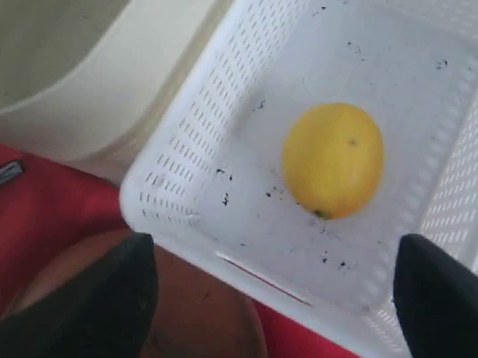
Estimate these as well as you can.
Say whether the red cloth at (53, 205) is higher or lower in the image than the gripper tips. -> Higher
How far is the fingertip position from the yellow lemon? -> 119 mm
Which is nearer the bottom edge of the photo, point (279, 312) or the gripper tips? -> Point (279, 312)
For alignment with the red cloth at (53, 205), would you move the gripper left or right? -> Left
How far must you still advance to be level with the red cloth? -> 147 mm
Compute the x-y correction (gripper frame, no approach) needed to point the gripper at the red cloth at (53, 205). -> 139 mm left, 60 mm down
